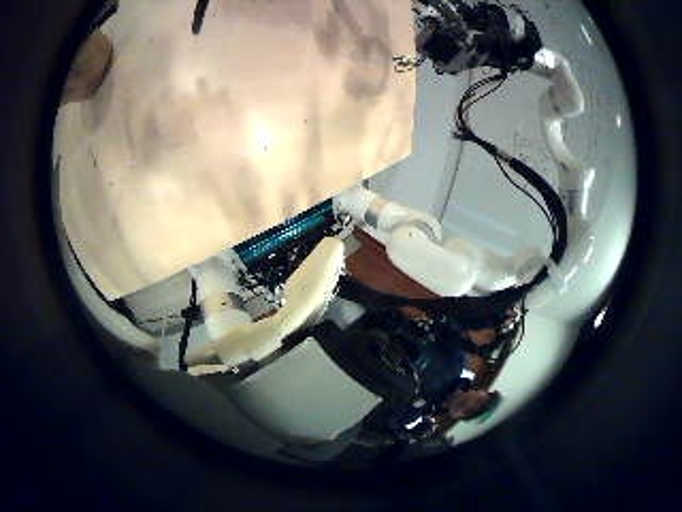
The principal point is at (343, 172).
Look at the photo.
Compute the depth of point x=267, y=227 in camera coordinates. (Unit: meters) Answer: It's about 0.334 m away.
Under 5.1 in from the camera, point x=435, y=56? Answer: no
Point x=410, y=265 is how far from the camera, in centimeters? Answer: Roughly 28.2 cm from the viewpoint.
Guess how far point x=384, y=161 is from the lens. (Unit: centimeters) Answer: I'd say 57.9 cm.
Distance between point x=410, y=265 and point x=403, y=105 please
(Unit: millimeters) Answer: The distance is about 529 mm.
